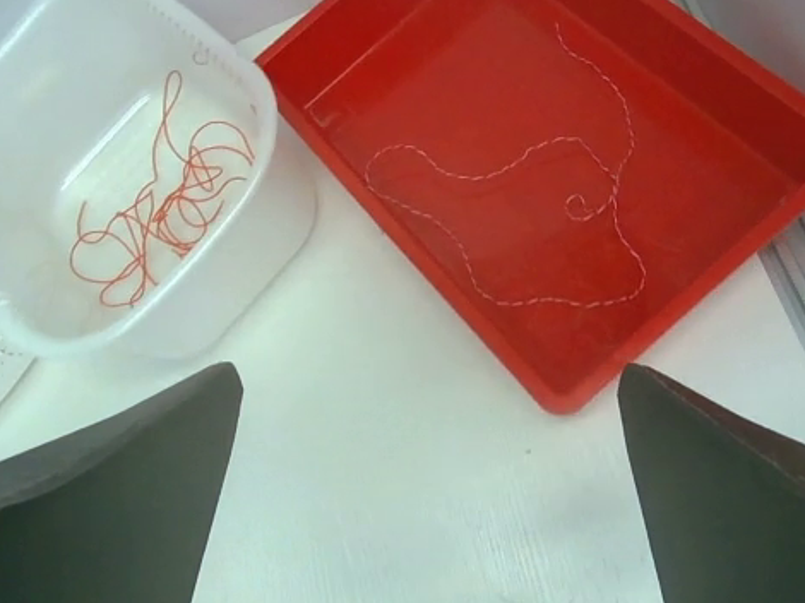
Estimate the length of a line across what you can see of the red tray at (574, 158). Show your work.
Physical span ~ 29.4 cm
Edges: (402, 249), (674, 7)
Apparent span = sqrt((674 - 402)**2 + (249 - 7)**2) = 364 px
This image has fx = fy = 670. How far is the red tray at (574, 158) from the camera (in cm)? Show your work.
Depth = focal length * physical span / apparent span = 670 * 29.4 / 364 = 54.1 cm
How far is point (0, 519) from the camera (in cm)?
6.8
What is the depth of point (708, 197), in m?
0.551
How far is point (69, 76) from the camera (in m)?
0.682
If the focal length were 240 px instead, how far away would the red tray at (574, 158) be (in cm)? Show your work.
Depth = focal length * physical span / apparent span = 240 * 29.4 / 364 = 19.4 cm
